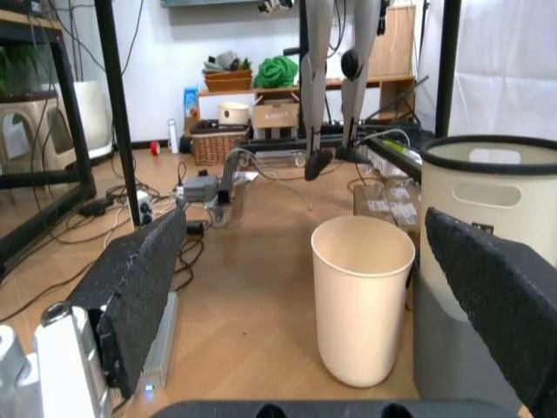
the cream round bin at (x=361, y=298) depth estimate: 55.5 centimetres
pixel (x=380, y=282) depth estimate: 53.9 centimetres
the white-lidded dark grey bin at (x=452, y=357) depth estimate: 49.4 centimetres
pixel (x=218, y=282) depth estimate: 100.3 centimetres
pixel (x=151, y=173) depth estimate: 206.4 centimetres
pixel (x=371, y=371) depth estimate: 61.2 centimetres
